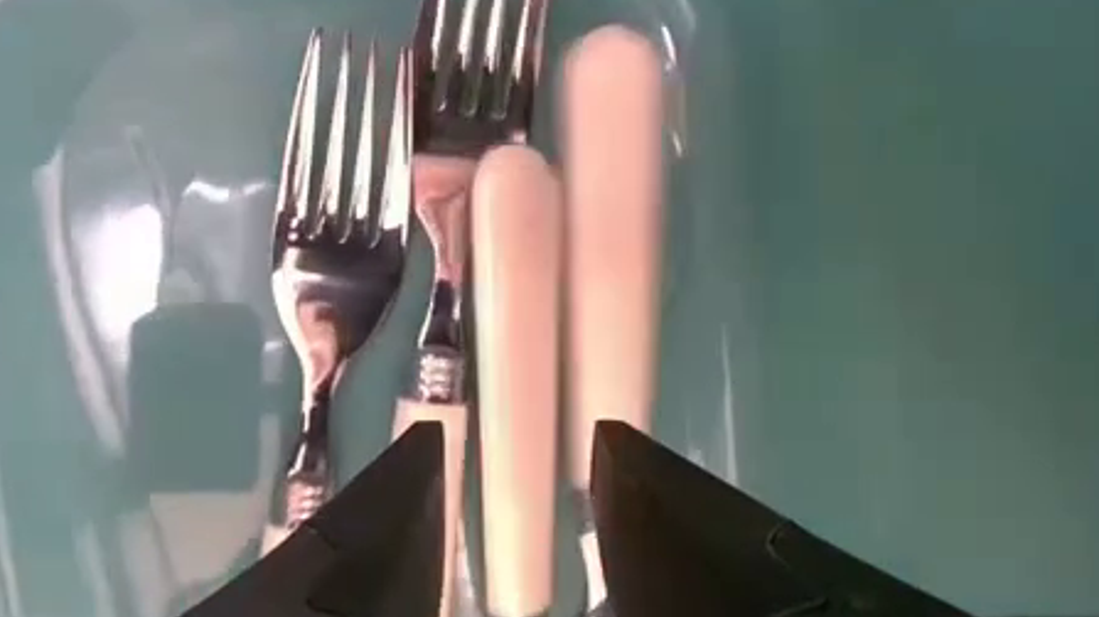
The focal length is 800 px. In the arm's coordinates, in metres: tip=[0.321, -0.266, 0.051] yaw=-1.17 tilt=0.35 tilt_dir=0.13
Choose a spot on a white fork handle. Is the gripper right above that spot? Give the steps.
White fork handle: at (515, 310)
Going straight down, the gripper lands at: (504, 428)
Gap right in the image: about 0.002 m
Gap up in the image: about 0.020 m
Image right, in the arm's axes = (cos(yaw), sin(yaw)) = (cos(-1.17), sin(-1.17)) = (0.390, -0.921)
Image up, in the arm's axes = (-sin(yaw), cos(yaw)) = (0.921, 0.390)
Move = gap right * image right + gap up * image up = 0.002 * (0.390, -0.921) + 0.020 * (0.921, 0.390) = (0.019, 0.006) m
Goal = tip + move = (0.321, -0.266) + (0.019, 0.006) = (0.340, -0.260) m
Distance to move = sqrt(0.019^2 + 0.006^2) = 0.01992 m
Lined up (within 0.02 m)? 0.01992 < 0.02, so yes
